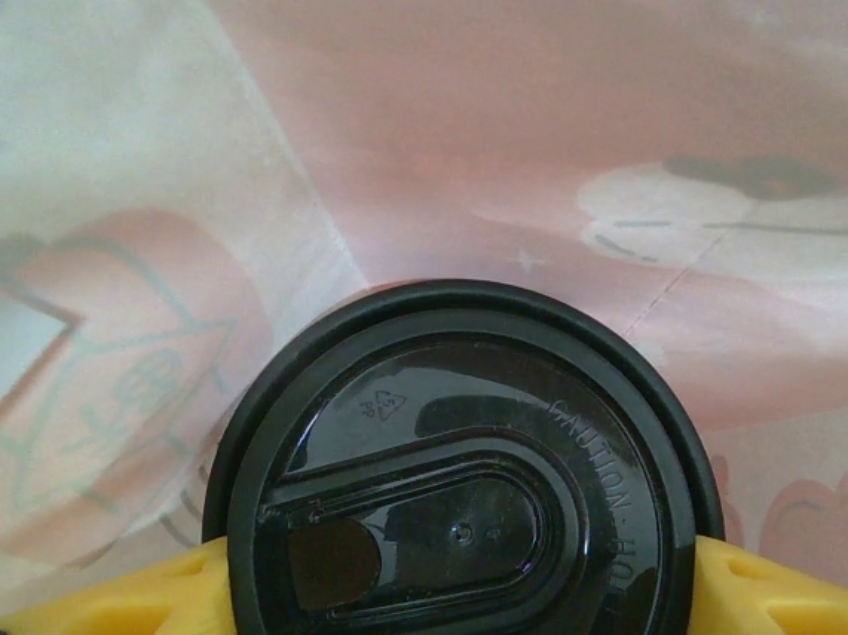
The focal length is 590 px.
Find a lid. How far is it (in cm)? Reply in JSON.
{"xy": [461, 493], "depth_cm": 8.9}
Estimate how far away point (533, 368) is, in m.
0.094
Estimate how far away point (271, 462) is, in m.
0.085
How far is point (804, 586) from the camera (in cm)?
7.4
